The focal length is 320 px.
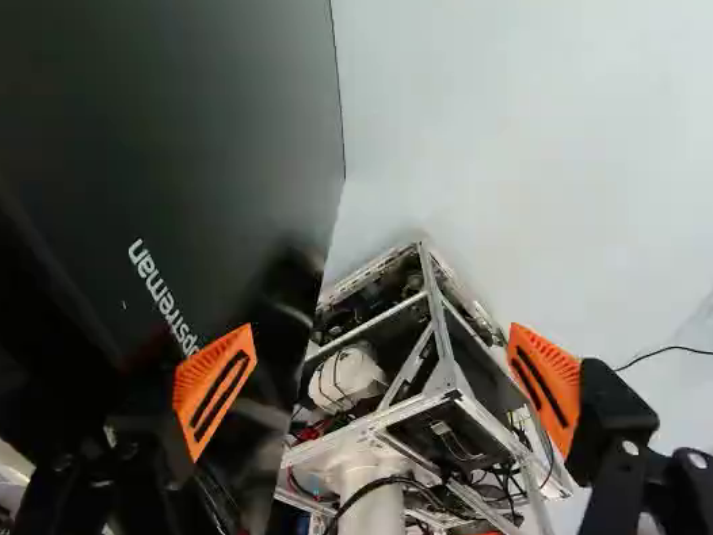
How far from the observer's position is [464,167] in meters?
0.841

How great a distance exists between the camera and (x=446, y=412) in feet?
1.954

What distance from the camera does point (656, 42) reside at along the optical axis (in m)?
0.644

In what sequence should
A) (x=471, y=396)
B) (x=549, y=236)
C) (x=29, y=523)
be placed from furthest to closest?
(x=549, y=236), (x=471, y=396), (x=29, y=523)

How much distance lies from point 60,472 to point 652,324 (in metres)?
1.585

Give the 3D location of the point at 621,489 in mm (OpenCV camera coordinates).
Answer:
(76, 64, 87)

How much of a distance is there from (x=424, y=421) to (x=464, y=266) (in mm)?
552

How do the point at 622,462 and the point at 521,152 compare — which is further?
the point at 521,152

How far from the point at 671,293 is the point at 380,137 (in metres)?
1.150

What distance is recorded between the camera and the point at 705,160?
78.3 centimetres

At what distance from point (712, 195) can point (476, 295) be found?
2.392ft

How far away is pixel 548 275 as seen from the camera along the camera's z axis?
1.028 m

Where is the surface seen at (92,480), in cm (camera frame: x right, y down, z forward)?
(-8.3, 6.7, 10.6)

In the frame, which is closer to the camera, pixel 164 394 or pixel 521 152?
pixel 164 394

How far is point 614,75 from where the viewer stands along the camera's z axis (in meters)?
0.690

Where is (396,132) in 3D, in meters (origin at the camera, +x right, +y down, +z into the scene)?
(0.101, -0.340, 0.799)

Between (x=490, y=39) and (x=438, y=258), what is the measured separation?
0.552 m

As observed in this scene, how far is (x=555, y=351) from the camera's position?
0.459ft

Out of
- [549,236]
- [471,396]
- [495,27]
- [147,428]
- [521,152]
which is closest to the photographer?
[147,428]

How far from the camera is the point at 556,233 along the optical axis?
3.077ft

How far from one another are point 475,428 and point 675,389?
1.428 m

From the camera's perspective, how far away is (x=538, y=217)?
35.85 inches

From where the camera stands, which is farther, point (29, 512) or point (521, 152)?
point (521, 152)
